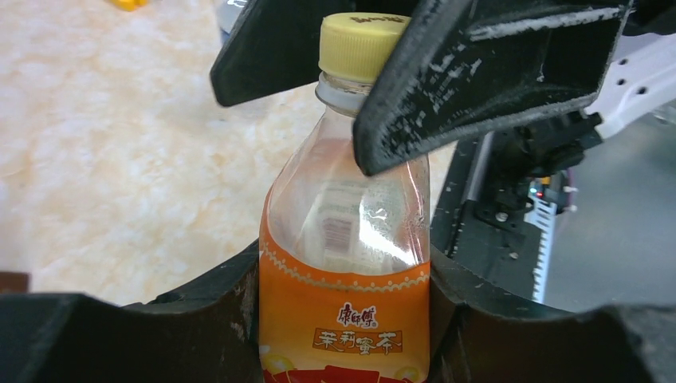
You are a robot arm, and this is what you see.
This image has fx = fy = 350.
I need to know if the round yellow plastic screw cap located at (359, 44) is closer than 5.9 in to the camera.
Yep.
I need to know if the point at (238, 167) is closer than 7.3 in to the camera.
Nope.
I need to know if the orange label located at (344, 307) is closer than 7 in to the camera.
Yep.
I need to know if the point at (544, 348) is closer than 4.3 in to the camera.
Yep.
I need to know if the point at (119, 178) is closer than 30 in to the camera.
Yep.
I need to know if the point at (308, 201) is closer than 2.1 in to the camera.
Nope.
